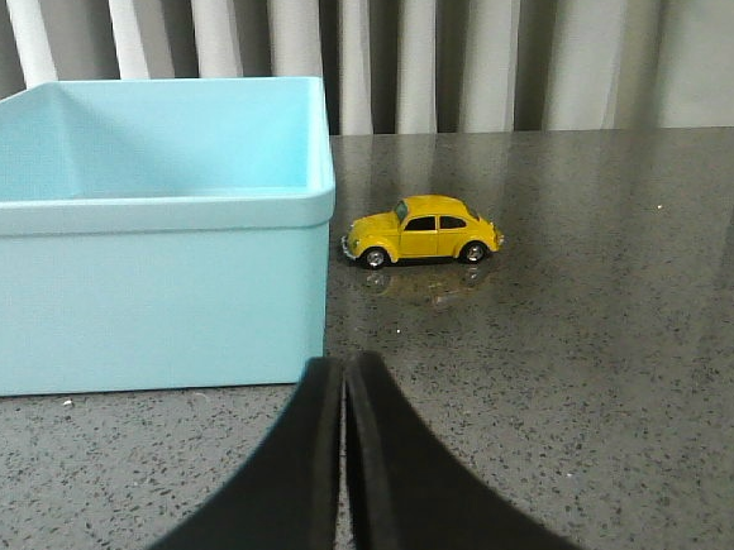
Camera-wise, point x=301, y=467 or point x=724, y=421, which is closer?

Point x=301, y=467.

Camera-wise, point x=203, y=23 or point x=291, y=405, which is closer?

Point x=291, y=405.

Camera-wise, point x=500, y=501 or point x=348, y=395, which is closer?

Point x=500, y=501.

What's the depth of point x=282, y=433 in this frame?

86 millimetres.

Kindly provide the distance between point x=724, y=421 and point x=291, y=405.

265 millimetres.

